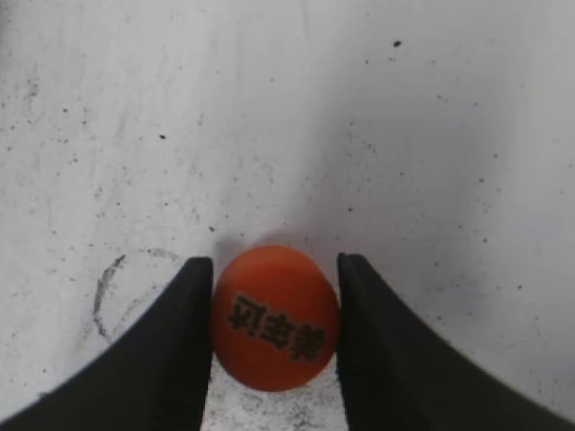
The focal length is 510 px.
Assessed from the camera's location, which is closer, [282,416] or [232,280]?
[232,280]

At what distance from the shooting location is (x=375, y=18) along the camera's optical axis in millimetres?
130

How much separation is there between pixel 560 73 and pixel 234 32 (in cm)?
8.2

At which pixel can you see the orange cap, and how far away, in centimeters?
[275,317], 10.8 centimeters

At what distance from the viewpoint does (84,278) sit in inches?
5.48

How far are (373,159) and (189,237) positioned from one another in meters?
0.052

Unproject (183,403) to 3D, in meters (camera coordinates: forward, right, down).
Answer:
(0.088, -0.017, 0.031)

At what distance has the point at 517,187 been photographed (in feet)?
0.424

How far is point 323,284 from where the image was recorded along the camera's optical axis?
4.47 inches

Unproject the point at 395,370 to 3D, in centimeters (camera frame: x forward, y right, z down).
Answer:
(7.6, 1.6, 2.2)

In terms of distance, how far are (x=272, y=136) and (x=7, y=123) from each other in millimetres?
72

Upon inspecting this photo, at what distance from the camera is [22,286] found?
14.1 cm

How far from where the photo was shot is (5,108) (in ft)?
0.455

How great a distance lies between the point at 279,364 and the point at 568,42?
10.3 cm

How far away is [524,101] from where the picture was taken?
5.04 inches

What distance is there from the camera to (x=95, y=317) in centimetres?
13.9

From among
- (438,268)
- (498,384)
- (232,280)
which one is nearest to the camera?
(498,384)

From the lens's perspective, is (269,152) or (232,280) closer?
(232,280)
